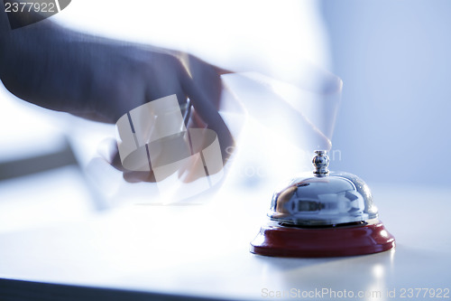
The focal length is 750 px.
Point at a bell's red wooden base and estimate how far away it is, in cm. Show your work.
Pixel: (323, 241)
Opposite edges: (251, 243), (393, 238)
Span in pixels = √((393 - 251)² + (243 - 238)²) = 142 px
Actual span ≈ 8.3 cm
Distance from the camera = focal length · actual span / span in pixels = 750 · 8.3 / 142 = 43.8 cm
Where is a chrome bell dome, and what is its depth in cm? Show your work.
Pixel: (323, 198)
Opposite edges: (271, 202), (371, 195)
Span in pixels = √((371 - 271)² + (202 - 195)²) = 100 px
Actual span ≈ 6.0 cm
Distance from the camera = focal length · actual span / span in pixels = 750 · 6.0 / 100 = 45.0 cm
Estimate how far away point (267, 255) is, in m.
0.446
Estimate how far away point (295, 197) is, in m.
0.450
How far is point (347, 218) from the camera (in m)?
0.442
